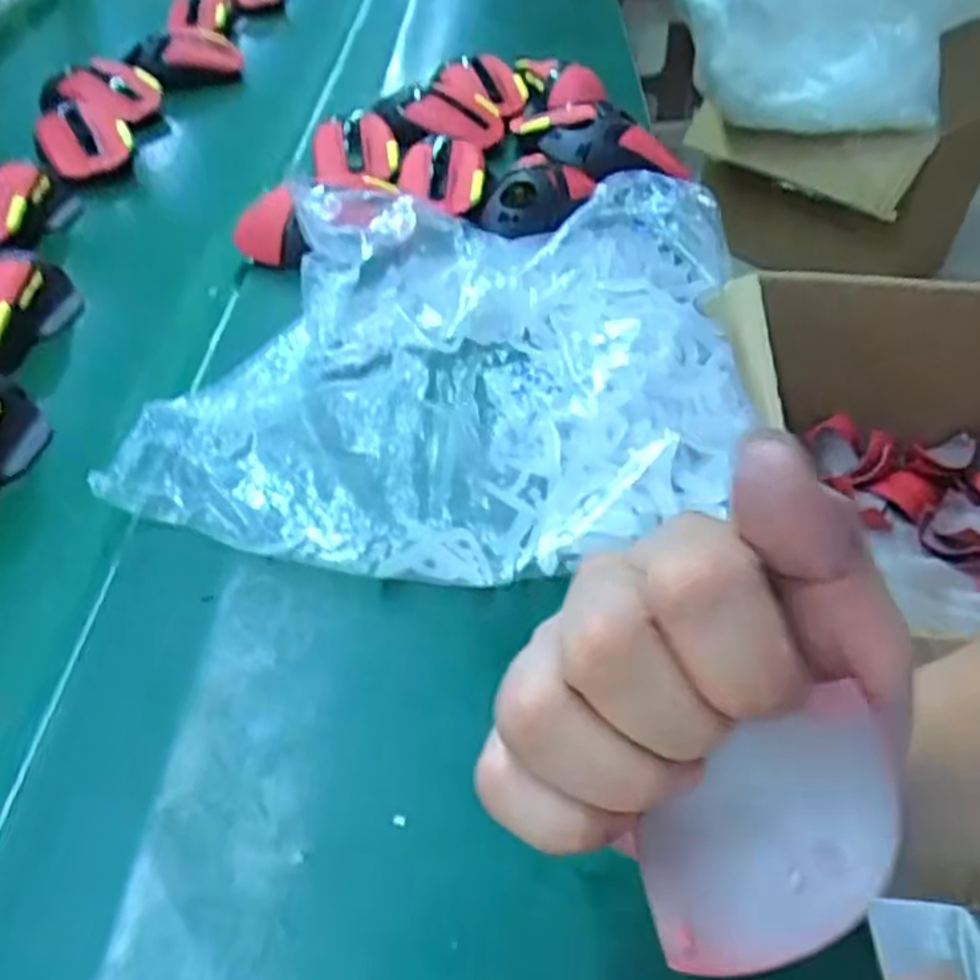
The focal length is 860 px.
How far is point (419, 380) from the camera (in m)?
0.45
